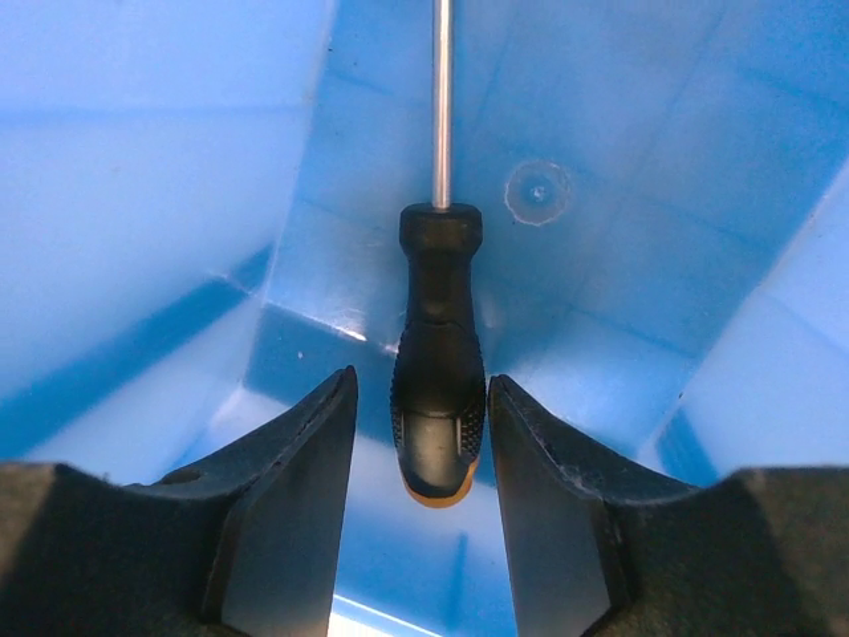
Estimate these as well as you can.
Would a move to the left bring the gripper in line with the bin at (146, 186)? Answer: yes
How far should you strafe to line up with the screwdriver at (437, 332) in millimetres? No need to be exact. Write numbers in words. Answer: right: four millimetres
